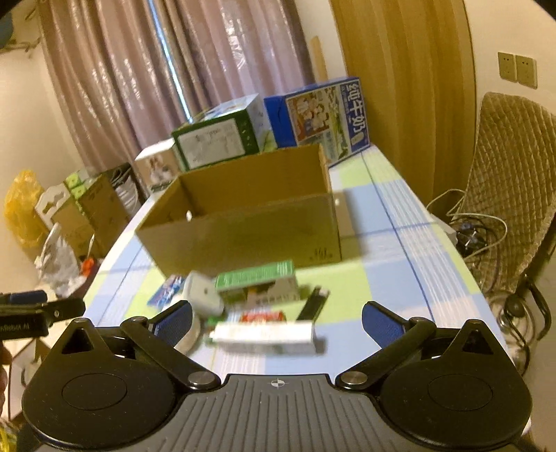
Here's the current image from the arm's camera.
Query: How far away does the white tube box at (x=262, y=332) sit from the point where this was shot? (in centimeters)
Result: I'd estimate 30.2 cm.
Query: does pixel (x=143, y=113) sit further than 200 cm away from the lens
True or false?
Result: False
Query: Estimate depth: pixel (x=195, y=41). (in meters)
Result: It's roughly 1.168 m from the lens.
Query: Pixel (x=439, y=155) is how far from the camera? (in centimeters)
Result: The camera is 79.7 cm from pixel (x=439, y=155).
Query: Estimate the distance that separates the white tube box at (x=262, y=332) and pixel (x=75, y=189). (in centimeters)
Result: Around 162.9 cm.
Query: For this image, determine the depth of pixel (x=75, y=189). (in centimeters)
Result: Its depth is about 125.3 cm.
